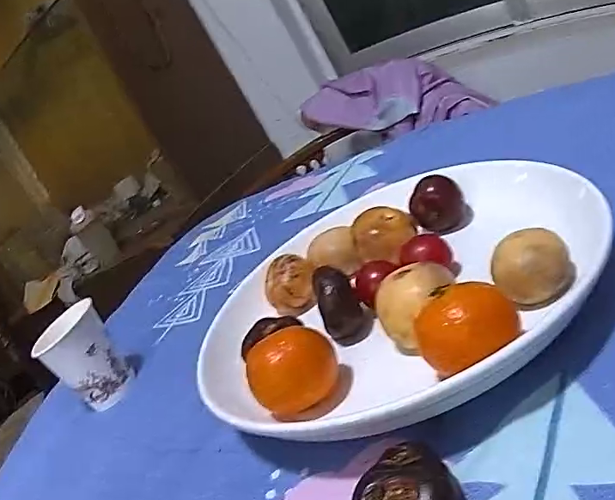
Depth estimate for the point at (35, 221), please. About 5.7 feet
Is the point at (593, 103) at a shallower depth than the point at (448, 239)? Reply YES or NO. NO
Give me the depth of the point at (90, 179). About 5.0 feet
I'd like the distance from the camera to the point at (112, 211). About 5.9 feet
